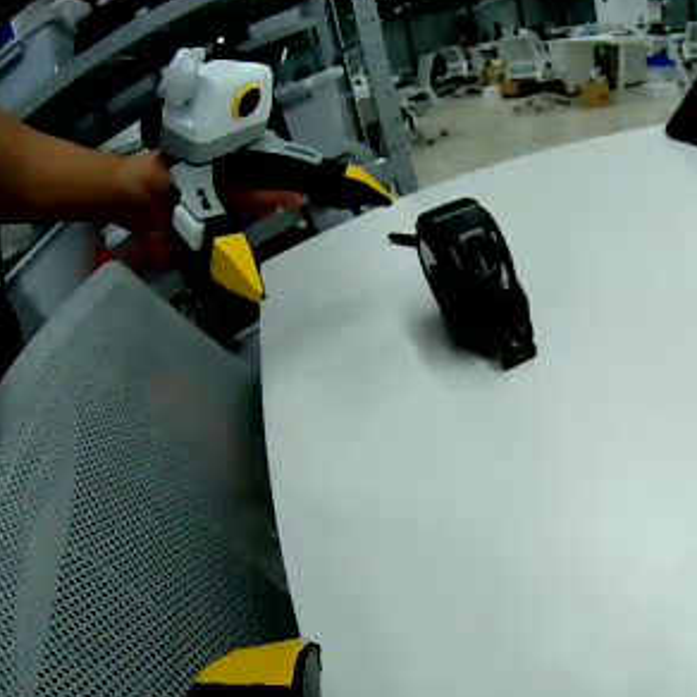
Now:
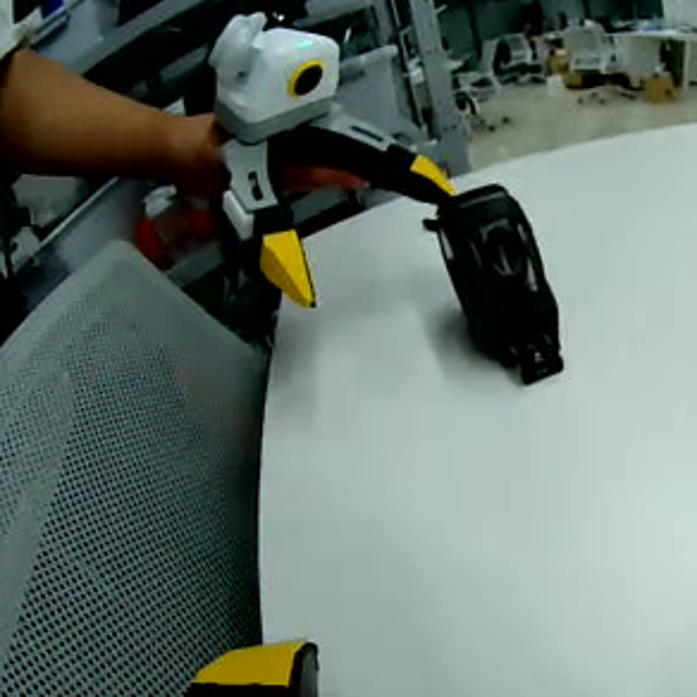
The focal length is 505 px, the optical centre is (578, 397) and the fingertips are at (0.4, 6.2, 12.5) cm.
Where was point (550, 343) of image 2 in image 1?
[524, 332]
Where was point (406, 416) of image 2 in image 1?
[401, 405]
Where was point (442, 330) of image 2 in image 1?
[422, 328]
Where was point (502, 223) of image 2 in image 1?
[478, 231]
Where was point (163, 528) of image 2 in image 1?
[181, 530]
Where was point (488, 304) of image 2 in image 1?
[464, 302]
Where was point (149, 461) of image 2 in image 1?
[157, 468]
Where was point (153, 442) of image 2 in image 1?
[160, 449]
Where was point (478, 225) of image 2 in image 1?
[457, 234]
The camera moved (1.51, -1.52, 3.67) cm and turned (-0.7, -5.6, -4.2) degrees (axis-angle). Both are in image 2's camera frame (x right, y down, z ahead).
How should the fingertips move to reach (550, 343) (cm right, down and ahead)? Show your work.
Match in image 1: (524, 332)
Lens distortion: small
Without the rotation = (524, 332) rotated by (0.7, 5.6, 4.2) degrees = (579, 324)
Parallax in x = 579 − 550 = 29 px
Pixels from centre = 579 − 578 = 1 px
Depth = (focal length × move right − pixels from centre × move ahead) / parallax = (505 × 1.51 − 1 × 3.67) / 29 = (762.55 − 3.67) / 29 = 758.88 / 29 = 26.2 cm
Right of the camera = (x − centre x) × depth / focal length = (550 − 578) × 26.2 / 505 = -1.5 cm
Down from the camera = (y − centre y) × depth / focal length = (343 − 397) × 26.2 / 505 = -2.8 cm
Offset = (right, down, depth) − fingertips = (-1.5, -2.8, 26.2) − (0.4, 6.2, 12.5) = (-1.9, -9.0, 13.7) cm
Would closing now pinch that exact spot? no
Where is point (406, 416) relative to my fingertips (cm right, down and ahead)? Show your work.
Match in image 1: (401, 405)
Lens distortion: small
Without the rotation = (401, 405) rotated by (0.7, 5.6, 4.2) degrees = (455, 388)
Parallax in x = 455 − 406 = 49 px
Pixels from centre = 455 − 578 = -123 px
Depth = (focal length × move right − pixels from centre × move ahead) / parallax = (505 × 1.51 − (-123) × 3.67) / 49 = (762.55 − (-451.41)) / 49 = 1213.96 / 49 = 24.8 cm
Right of the camera ≈ -8.7 cm
Down from the camera ≈ 1.0 cm
Offset = (right, down, depth) − fingertips = (-8.7, 1.0, 24.8) − (0.4, 6.2, 12.5) = (-9.1, -5.2, 12.3) cm
Would closing now pinch that exact spot? no
